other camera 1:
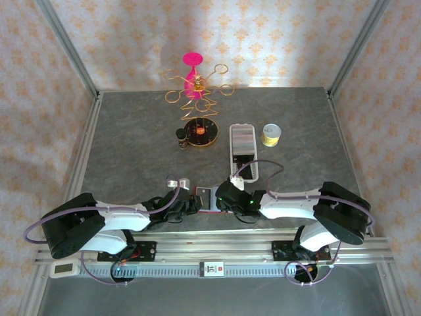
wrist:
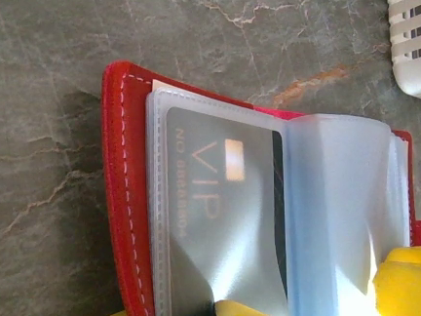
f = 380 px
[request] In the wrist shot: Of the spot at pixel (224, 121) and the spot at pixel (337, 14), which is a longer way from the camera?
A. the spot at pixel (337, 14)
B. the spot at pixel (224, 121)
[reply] A
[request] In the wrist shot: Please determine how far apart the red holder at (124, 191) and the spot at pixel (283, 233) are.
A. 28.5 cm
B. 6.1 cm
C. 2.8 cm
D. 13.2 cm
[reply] B
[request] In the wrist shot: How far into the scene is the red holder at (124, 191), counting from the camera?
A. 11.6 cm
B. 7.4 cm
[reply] B
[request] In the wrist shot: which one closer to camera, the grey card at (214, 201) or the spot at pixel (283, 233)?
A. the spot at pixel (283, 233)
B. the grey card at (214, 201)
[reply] B
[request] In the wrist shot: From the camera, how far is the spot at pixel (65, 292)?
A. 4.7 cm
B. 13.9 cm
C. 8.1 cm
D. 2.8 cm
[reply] C
